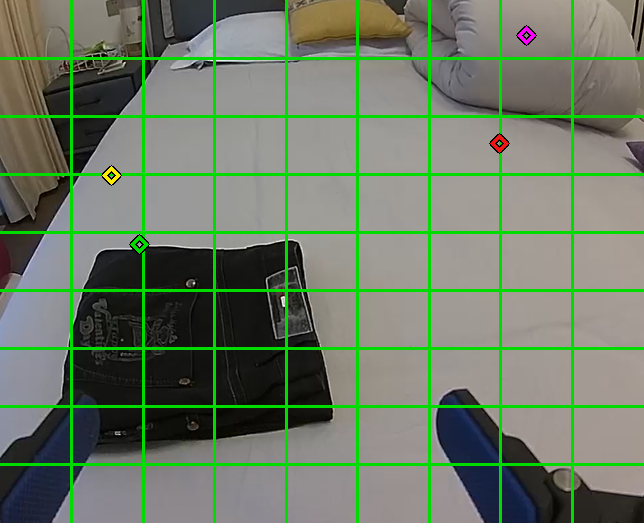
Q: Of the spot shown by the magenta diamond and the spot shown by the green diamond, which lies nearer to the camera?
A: the spot shown by the green diamond
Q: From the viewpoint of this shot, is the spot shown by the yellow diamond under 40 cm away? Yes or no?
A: no
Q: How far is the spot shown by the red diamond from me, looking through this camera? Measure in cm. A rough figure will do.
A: approx. 78 cm
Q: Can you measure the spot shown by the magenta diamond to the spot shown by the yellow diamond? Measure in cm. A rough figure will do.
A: approx. 96 cm
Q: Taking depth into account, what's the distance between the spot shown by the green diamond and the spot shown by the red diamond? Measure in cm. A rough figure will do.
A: approx. 71 cm
